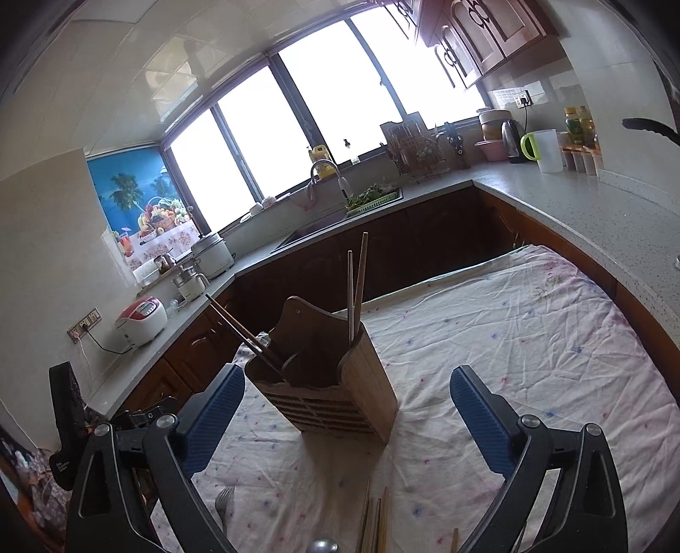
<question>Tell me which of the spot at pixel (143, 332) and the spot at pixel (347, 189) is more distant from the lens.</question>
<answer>the spot at pixel (347, 189)</answer>
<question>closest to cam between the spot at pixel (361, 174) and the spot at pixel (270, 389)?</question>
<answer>the spot at pixel (270, 389)</answer>
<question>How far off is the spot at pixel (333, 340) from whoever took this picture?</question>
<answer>0.9ft</answer>
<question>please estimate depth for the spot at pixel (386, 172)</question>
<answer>5.1ft</answer>
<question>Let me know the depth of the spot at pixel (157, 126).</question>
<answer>5.1ft</answer>
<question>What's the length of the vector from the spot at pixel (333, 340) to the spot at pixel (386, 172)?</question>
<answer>5.0ft</answer>
